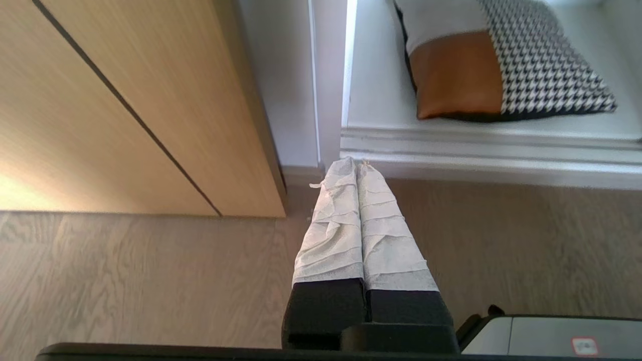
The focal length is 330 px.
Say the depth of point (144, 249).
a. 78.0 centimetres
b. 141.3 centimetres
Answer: a.
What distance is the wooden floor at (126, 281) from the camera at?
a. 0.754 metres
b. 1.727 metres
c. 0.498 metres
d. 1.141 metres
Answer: a.
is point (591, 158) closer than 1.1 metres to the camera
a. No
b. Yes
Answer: b.
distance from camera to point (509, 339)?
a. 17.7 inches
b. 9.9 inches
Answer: a.
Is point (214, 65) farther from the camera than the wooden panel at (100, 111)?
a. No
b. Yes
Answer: a.
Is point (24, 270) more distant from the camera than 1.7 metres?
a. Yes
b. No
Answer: b.
